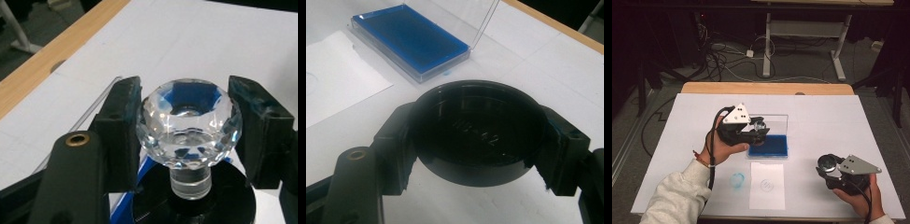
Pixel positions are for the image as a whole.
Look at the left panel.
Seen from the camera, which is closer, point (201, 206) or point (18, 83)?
point (201, 206)

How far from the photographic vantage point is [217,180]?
11.3 cm

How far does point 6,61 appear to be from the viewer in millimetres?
1731

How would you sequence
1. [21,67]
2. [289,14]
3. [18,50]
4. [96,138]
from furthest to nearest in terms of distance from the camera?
[18,50] → [21,67] → [289,14] → [96,138]

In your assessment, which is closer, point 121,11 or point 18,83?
point 18,83

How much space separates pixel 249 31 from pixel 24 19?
203.0 centimetres

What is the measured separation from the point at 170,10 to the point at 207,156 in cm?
46.7

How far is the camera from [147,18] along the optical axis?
49.2 cm

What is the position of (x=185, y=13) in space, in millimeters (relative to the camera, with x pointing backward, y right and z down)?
(-484, 70, -184)

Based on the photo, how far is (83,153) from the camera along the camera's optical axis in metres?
0.073

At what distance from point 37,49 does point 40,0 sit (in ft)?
1.998

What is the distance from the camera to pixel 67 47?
0.496m

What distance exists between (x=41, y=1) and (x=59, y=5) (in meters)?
0.131

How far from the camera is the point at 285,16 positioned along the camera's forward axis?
43.4 centimetres

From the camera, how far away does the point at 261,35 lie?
0.410 metres

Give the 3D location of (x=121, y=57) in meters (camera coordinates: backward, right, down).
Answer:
(-0.427, -0.043, -0.089)

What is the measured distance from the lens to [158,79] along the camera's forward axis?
0.378m
